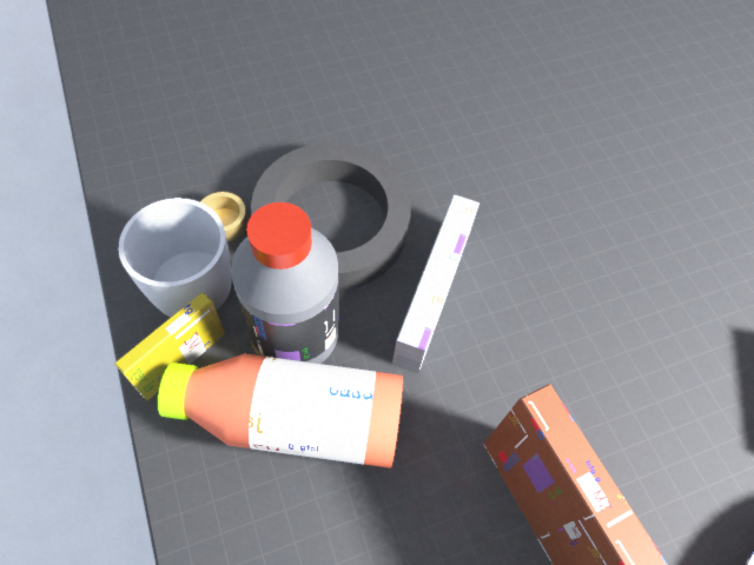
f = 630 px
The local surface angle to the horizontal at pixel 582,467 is 0 deg.
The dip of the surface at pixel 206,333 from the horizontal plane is 90 deg.
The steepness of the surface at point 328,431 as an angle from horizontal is 40 deg.
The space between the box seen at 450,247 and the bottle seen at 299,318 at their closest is 3.7 cm.
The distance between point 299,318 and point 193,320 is 7.1 cm.
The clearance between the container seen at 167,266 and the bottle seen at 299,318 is 1.8 cm.
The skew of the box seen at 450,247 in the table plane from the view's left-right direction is 70 deg.
